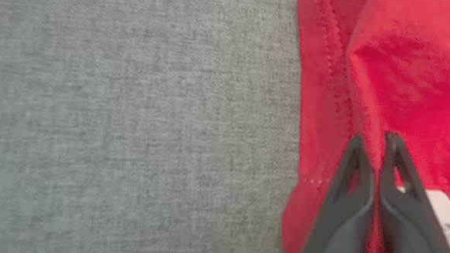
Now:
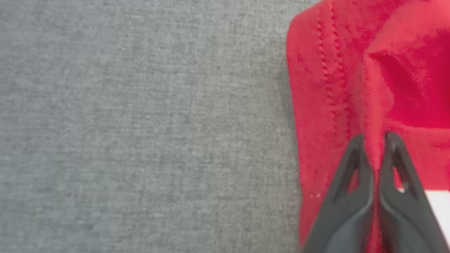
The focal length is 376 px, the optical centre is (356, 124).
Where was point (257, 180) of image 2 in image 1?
[240, 57]
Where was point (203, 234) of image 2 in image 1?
[188, 101]
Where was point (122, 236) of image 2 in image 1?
[111, 98]
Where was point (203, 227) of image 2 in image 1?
[188, 94]
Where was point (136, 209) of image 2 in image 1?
[124, 75]
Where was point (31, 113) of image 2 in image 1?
out of view
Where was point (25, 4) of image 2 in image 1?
out of view
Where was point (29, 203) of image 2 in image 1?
[19, 65]
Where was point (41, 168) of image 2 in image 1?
[28, 34]
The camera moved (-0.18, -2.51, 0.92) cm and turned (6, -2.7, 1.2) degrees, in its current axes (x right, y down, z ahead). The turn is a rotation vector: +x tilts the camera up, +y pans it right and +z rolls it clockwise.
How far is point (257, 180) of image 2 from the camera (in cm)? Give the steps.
Same point in image 1: (240, 57)
Lens distortion: small
Corrected for the turn = (240, 57) rotated by (-6, 2.7, -1.2) degrees = (260, 100)
Disparity in y = 100 - 180 = -80 px
Pixels from centre = 100 - 124 = -24 px
Depth = (focal length * move down - pixels from centre * move ahead) / disparity = (376 * (-2.51) - (-24) * 0.92) / (-80) = (-943.76 - (-22.08)) / (-80) = -921.68 / (-80) = 11.5 cm
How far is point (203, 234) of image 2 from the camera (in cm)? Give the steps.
Same point in image 1: (188, 101)
Lens distortion: small
Corrected for the turn = (188, 101) rotated by (-6, 2.7, -1.2) degrees = (209, 144)
Disparity in y = 144 - 234 = -90 px
Pixels from centre = 144 - 124 = 20 px
Depth = (focal length * move down - pixels from centre * move ahead) / disparity = (376 * (-2.51) - 20 * 0.92) / (-90) = (-943.76 - 18.4) / (-90) = -962.16 / (-90) = 10.7 cm
